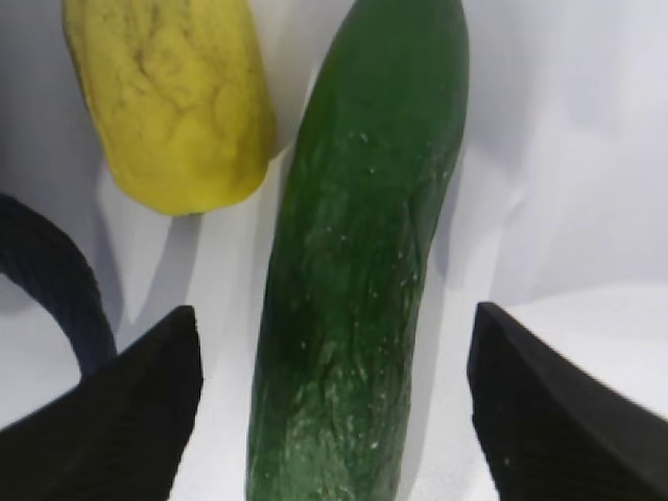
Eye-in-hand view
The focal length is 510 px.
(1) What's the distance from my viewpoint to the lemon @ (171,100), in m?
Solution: 0.11 m.
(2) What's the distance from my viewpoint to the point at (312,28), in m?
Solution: 0.14 m.
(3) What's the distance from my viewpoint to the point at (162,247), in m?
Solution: 0.17 m.
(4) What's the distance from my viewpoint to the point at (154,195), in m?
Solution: 0.12 m.
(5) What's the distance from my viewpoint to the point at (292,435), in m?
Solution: 0.12 m.
